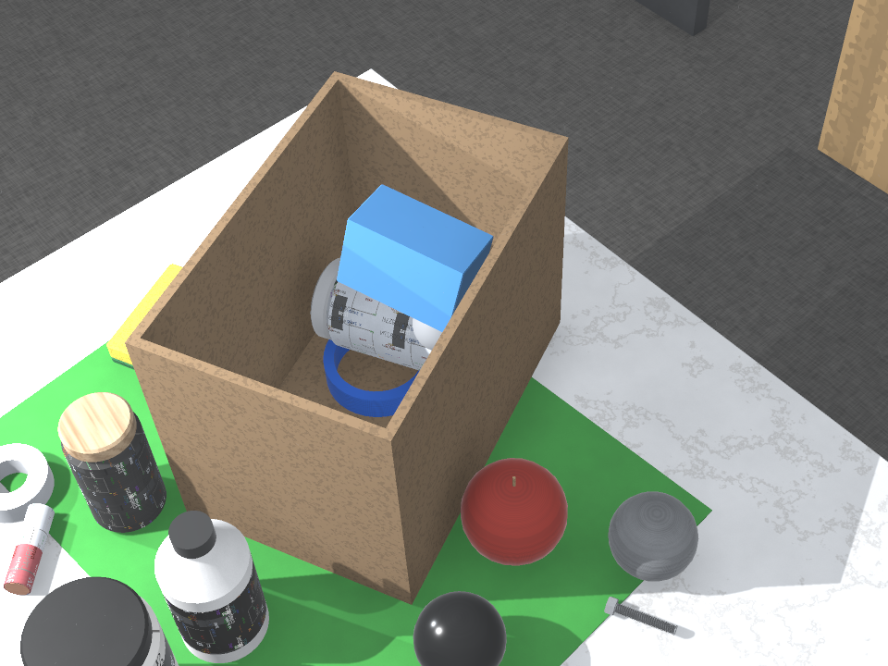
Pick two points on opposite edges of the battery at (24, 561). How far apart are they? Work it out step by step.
Real size ≈ 7.3 cm
Edge pixels: (15, 594), (43, 504)
Size in pixels = √((43 − 15)² + (594 − 504)²) = 94 px
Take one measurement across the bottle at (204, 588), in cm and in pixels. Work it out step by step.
Real size ≈ 6.4 cm
Edge pixels: (168, 604), (255, 567)
Size in pixels = √((255 − 168)² + (604 − 567)²) = 95 px
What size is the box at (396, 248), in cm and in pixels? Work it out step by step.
Real size ≈ 9.9 cm
Edge pixels: (347, 225), (469, 284)
Size in pixels = √((469 − 347)² + (284 − 225)²) = 136 px
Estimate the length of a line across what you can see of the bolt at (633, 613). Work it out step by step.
Real size ≈ 5.4 cm
Edge pixels: (606, 604), (676, 627)
Size in pixels = √((676 − 606)² + (627 − 604)²) = 74 px
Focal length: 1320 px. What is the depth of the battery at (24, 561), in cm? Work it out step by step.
Depth = focal length × real size / size in pixels = 1320 × 7.3 / 94 = 102.5 cm
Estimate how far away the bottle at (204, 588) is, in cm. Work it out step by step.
Depth = focal length × real size / size in pixels = 1320 × 6.4 / 95 = 88.9 cm
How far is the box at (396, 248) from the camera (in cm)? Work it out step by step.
Depth = focal length × real size / size in pixels = 1320 × 9.9 / 136 = 96.1 cm
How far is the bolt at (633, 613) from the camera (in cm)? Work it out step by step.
Depth = focal length × real size / size in pixels = 1320 × 5.4 / 74 = 96.3 cm
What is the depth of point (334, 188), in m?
1.105
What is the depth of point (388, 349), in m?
1.062
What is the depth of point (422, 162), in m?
1.075
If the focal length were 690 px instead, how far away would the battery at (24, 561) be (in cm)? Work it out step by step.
Depth = focal length × real size / size in pixels = 690 × 7.3 / 94 = 53.6 cm
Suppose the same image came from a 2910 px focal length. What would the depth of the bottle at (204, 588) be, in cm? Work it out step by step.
Depth = focal length × real size / size in pixels = 2910 × 6.4 / 95 = 196.0 cm
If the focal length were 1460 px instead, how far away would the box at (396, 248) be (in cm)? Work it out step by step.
Depth = focal length × real size / size in pixels = 1460 × 9.9 / 136 = 106.3 cm
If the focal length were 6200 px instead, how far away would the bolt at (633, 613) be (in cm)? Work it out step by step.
Depth = focal length × real size / size in pixels = 6200 × 5.4 / 74 = 452.4 cm
